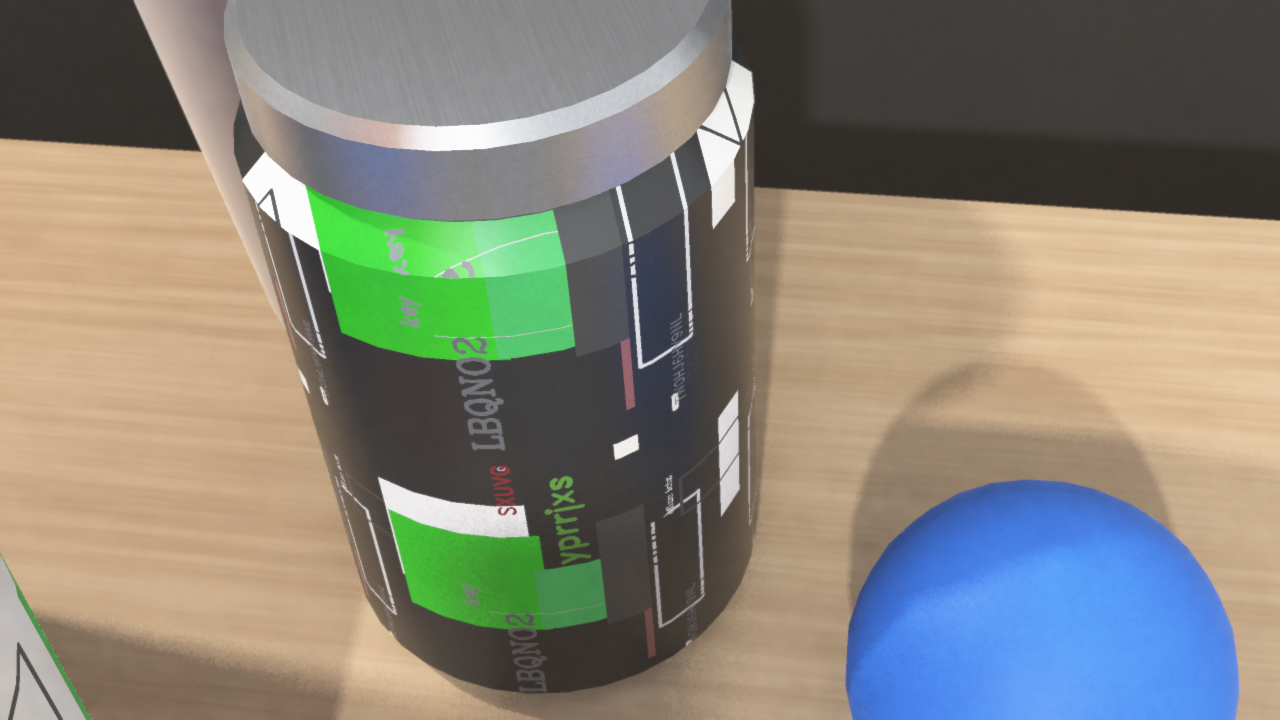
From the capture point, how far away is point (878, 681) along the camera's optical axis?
0.770 feet

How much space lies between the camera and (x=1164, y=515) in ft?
0.99

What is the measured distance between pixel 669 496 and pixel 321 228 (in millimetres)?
70

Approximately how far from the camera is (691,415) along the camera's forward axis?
24.1 cm

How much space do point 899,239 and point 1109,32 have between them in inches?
7.73

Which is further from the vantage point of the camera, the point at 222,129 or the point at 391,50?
the point at 222,129

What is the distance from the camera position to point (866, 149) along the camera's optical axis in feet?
1.84

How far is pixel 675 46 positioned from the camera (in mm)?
204

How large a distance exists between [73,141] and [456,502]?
17.04 inches

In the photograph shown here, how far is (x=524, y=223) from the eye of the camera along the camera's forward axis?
0.676ft

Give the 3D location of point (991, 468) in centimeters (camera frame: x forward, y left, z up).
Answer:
(31.1, -6.6, -2.0)

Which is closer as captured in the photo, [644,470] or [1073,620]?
[1073,620]

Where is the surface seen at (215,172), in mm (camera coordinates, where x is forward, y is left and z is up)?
(314, 80, 36)

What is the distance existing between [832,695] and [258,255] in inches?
5.55

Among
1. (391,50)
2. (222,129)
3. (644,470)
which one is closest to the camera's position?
(391,50)

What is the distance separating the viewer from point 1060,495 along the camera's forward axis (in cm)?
23.8

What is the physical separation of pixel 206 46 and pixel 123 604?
101mm

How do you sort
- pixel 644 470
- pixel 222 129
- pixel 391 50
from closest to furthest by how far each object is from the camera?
pixel 391 50 → pixel 644 470 → pixel 222 129

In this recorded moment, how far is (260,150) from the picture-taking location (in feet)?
0.72

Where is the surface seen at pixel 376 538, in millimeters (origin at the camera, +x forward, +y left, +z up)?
(260, 41, -28)

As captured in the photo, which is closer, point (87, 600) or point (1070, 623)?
point (1070, 623)

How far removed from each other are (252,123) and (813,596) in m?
0.13

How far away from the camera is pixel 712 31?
208mm
